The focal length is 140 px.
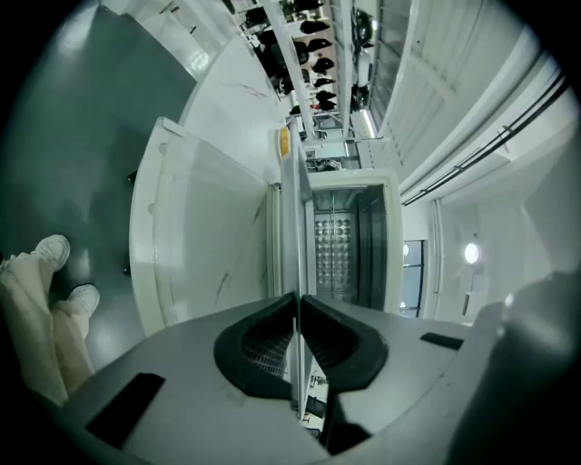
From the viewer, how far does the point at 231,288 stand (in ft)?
0.557

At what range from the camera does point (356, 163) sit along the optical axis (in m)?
4.424

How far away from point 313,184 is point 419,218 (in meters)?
5.375

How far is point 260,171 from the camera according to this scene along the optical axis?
256 millimetres

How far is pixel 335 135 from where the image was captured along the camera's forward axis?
457.7 centimetres

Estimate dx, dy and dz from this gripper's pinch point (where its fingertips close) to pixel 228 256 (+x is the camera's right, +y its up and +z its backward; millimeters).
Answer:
(-93, 21, -58)

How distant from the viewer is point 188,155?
0.352ft

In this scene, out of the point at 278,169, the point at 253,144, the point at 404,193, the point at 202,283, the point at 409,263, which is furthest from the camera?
the point at 409,263

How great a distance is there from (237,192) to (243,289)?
0.474 ft

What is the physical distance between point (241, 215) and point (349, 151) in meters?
5.635

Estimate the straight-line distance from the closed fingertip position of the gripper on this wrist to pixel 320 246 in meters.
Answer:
0.386

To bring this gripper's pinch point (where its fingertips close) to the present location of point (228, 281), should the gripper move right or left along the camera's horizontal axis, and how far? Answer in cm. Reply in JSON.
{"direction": "left", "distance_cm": 9.3}

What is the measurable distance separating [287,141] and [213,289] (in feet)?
1.305

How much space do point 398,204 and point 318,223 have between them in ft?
0.943

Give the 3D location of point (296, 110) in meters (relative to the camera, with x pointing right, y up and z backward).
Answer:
(0.045, 1.673, -1.525)

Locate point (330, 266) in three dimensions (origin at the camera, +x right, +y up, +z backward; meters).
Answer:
(0.135, -0.124, -0.472)

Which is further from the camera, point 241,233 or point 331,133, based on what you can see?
point 331,133

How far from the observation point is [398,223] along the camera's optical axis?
218 mm

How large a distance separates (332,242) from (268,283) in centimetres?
28.8

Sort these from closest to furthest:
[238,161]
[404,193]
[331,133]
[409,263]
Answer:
[238,161] < [404,193] < [409,263] < [331,133]

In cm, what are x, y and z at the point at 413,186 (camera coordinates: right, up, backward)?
(229.9, 86.5, -205.8)

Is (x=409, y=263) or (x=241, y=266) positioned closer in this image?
(x=241, y=266)

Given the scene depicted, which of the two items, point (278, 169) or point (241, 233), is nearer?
point (241, 233)

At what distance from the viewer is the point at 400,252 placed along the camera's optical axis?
21.3 cm

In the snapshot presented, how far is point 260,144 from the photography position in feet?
0.834

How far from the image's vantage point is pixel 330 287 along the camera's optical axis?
1.530ft

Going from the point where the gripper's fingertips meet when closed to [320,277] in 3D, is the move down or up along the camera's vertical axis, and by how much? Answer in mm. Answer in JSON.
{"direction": "down", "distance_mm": 112}
